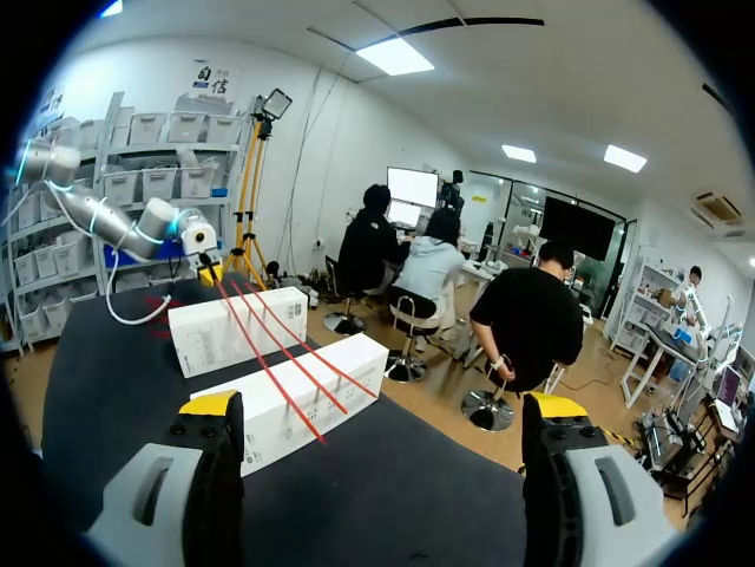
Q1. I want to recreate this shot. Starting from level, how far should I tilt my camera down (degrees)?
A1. 19

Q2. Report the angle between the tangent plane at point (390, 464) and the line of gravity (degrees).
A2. 90

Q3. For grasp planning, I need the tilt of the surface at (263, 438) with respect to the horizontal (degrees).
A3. 89

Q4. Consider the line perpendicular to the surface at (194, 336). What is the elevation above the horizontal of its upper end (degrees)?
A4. 0

